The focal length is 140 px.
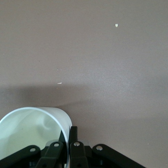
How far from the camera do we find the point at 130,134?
206mm

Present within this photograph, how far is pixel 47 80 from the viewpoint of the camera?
0.204 m

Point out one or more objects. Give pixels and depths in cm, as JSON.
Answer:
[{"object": "cup", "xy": [28, 137], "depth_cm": 17.6}]

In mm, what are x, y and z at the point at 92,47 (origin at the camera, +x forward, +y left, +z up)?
(209, -14, 56)

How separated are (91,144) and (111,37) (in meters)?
0.166

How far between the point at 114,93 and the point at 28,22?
0.172 metres

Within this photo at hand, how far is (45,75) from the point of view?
20.4cm

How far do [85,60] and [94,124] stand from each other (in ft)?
0.325

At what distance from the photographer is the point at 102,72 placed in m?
0.208

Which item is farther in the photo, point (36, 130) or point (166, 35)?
point (166, 35)

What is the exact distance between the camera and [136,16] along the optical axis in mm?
215

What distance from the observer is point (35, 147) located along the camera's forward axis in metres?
0.111

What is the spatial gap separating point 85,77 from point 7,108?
128 mm

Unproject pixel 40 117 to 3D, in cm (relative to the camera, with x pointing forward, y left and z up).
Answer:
(19.6, 6.4, -5.0)

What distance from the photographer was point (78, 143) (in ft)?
0.385

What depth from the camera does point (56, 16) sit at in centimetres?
20.9

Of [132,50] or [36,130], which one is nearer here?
[36,130]
